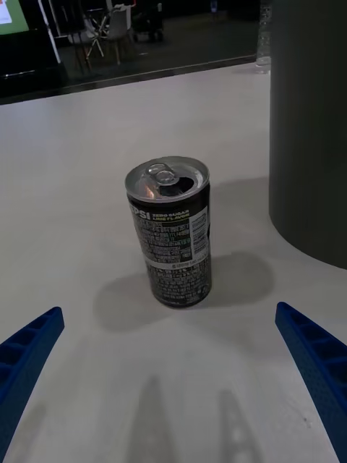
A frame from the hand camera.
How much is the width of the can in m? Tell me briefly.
About 0.048 metres.
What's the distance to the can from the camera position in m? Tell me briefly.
Approximately 0.173 metres.
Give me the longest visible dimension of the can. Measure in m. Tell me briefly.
It's 0.114 metres long.
